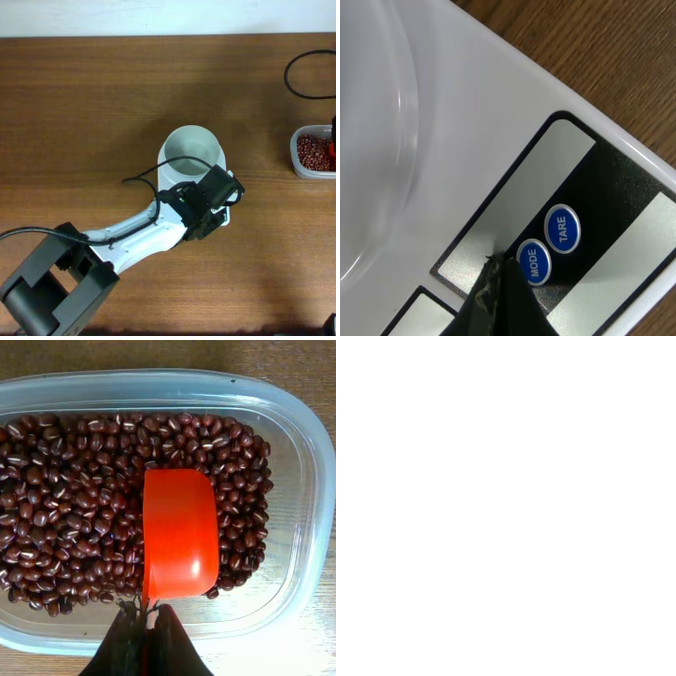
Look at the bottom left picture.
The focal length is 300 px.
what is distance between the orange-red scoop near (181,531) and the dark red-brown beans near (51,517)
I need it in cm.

About 5.8 cm, straight-line.

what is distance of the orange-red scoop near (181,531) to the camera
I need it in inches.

Maybe 4.4 in.

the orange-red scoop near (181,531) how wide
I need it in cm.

Something like 2.9 cm.

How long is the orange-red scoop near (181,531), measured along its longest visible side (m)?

Approximately 0.051 m.

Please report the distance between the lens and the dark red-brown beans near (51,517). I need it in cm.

It's about 13.3 cm away.

